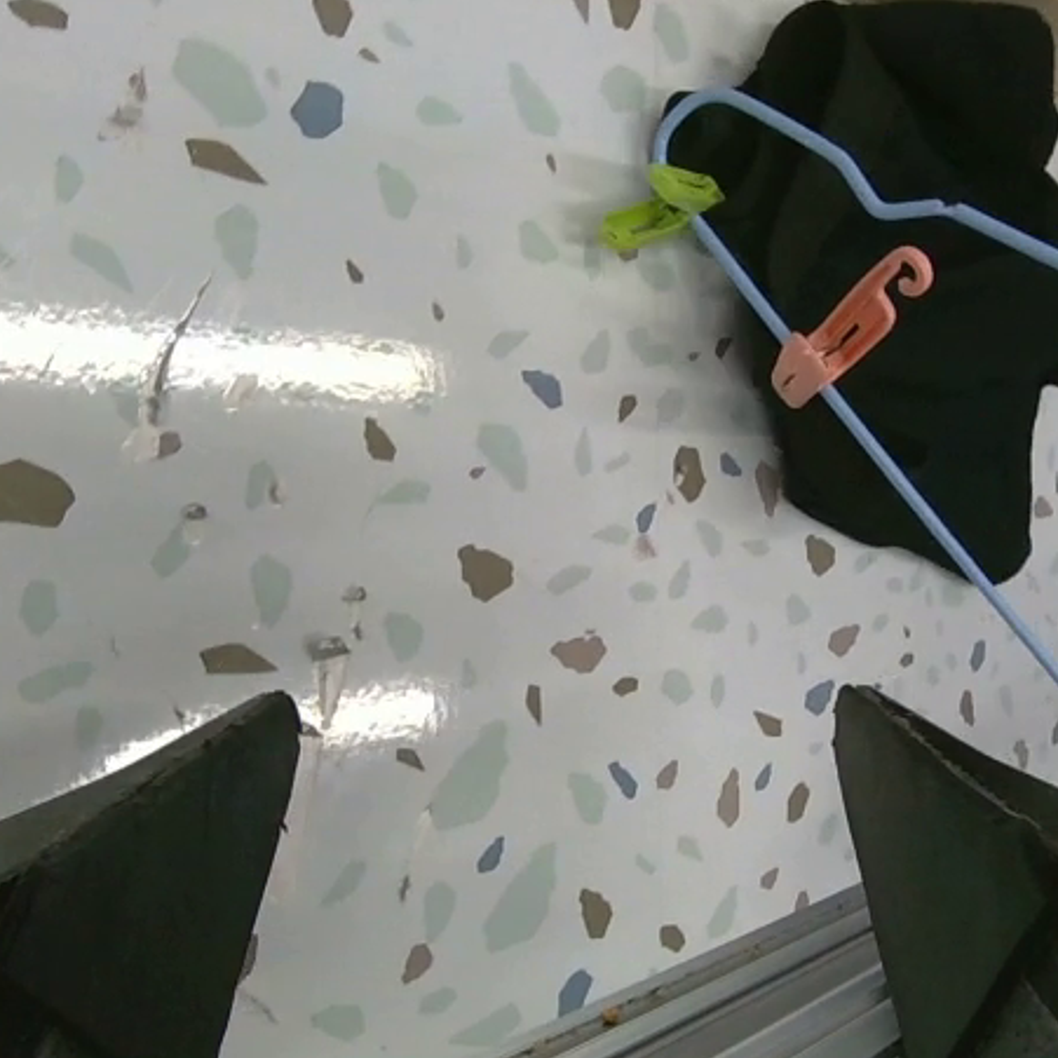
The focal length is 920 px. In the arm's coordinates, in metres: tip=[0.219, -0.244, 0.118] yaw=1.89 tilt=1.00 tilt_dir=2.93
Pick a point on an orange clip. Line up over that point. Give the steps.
Orange clip: at (815, 360)
Where the gripper would land: (311, 641)
Offset right in the image ≈ 0.128 m
Offset up in the image ≈ 0.079 m
Image right, in the arm's axes = (cos(yaw), sin(yaw)) = (cos(1.89), sin(1.89)) = (-0.314, 0.949)
Image up, in the arm's axes = (-sin(yaw), cos(yaw)) = (-0.949, -0.314)
Move = offset right × image right + offset up × image up = 0.128 × (-0.314, 0.949) + 0.079 × (-0.949, -0.314) = (-0.115, 0.097) m
Goal = tip + move = (0.219, -0.244) + (-0.115, 0.097) = (0.104, -0.147) m
Distance to move = √((-0.115)² + 0.097²) = 0.150 m
Lined up before the move (within 0.02 m)? 0.150 ≥ 0.02, so no
